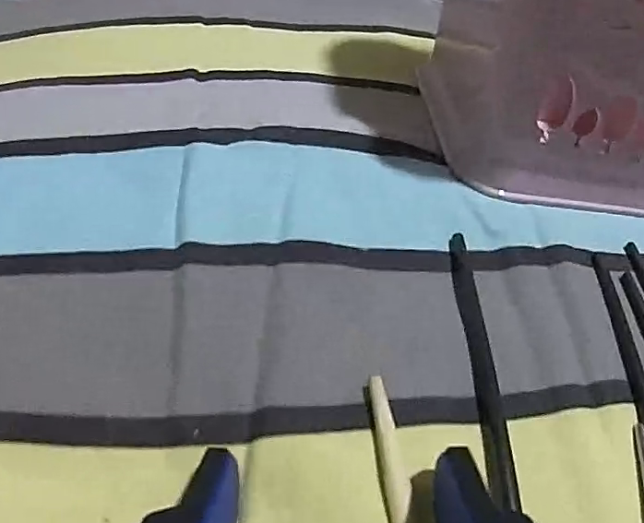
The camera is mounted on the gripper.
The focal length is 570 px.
camera range to the surface at (183, 350) = 13.7 cm
camera range to the surface at (95, 521) = 10.6 cm
camera range to the surface at (446, 515) = 9.9 cm
camera range to the surface at (114, 279) = 14.9 cm
